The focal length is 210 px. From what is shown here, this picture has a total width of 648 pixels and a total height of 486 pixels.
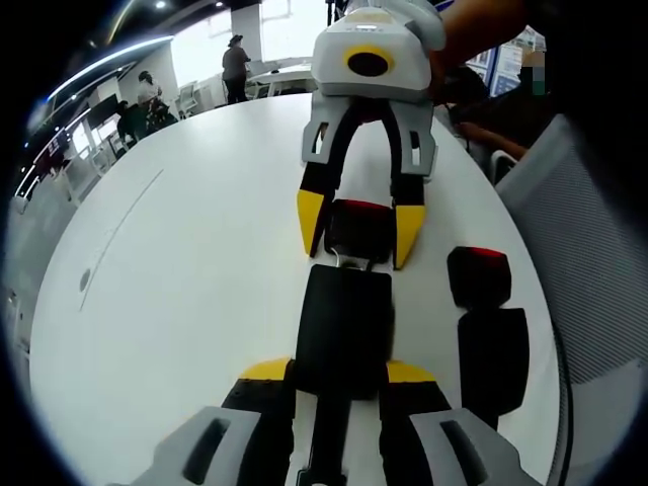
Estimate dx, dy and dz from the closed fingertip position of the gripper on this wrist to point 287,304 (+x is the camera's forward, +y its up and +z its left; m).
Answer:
(0.032, 0.026, 0.037)

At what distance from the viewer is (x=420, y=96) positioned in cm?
10.8

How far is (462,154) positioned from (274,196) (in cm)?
31.3

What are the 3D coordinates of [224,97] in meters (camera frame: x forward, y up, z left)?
(2.867, 3.100, 2.118)

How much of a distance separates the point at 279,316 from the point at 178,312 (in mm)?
91

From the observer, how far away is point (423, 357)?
12.4cm

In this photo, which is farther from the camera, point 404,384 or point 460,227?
point 460,227

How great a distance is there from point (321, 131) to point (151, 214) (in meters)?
0.256

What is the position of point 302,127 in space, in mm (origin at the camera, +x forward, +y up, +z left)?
(330, 235, 57)

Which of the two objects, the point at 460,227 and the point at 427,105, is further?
the point at 460,227

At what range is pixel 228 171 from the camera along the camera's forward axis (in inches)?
9.85

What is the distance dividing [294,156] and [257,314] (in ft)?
0.703

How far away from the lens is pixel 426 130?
0.407 ft

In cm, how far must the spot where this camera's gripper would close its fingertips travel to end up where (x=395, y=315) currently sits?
5.1

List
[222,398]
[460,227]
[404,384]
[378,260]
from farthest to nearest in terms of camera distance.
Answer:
1. [460,227]
2. [378,260]
3. [222,398]
4. [404,384]

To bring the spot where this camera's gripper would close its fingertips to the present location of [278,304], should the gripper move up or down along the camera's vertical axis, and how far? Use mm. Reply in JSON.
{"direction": "up", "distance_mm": 26}

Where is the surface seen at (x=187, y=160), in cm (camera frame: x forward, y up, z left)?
(29.2, 17.7, 26.4)

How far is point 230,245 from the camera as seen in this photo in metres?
0.178

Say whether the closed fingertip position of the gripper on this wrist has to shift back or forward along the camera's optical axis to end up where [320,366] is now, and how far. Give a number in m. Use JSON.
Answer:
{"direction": "back", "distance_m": 0.023}

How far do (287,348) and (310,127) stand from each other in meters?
0.159

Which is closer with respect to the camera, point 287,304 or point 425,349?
point 425,349

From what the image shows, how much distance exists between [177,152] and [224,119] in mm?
167

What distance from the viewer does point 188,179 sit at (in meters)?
0.250

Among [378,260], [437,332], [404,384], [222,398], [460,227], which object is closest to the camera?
[404,384]

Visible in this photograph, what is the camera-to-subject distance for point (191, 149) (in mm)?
321

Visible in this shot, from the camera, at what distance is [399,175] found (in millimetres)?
135

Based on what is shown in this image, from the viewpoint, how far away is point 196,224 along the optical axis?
0.195 meters
